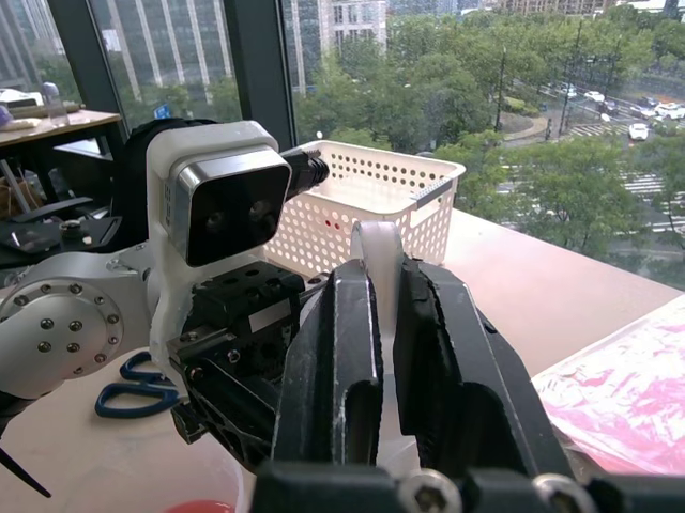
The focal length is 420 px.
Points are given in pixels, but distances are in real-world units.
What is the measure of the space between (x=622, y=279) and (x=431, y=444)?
1.535ft

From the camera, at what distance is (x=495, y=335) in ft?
0.233

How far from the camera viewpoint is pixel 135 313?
8.41 inches

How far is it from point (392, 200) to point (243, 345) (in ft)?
1.384

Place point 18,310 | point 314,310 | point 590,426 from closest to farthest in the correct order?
point 314,310 < point 18,310 < point 590,426

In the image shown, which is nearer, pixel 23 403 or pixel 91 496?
pixel 23 403

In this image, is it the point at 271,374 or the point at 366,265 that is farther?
the point at 271,374

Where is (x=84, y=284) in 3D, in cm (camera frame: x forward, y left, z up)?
(20.1, 11.9, -1.2)

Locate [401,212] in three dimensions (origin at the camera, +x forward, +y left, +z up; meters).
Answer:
(0.394, -0.061, 0.043)

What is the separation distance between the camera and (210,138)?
145 mm

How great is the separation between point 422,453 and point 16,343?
0.197 meters

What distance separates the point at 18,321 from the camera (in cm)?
19.1

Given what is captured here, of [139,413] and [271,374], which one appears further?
[139,413]

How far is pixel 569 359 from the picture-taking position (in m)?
0.319

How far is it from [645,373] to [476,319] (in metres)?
0.305

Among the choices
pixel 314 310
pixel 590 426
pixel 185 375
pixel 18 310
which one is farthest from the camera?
pixel 590 426

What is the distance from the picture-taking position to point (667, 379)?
0.954 ft

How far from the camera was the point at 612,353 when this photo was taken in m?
0.317

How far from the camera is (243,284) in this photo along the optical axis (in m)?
0.163

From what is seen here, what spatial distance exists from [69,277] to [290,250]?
338 mm

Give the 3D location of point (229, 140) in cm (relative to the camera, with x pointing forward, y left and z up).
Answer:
(14.6, 3.7, 4.1)

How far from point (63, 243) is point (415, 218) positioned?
2.754 ft

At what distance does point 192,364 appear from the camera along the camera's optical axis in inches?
5.52
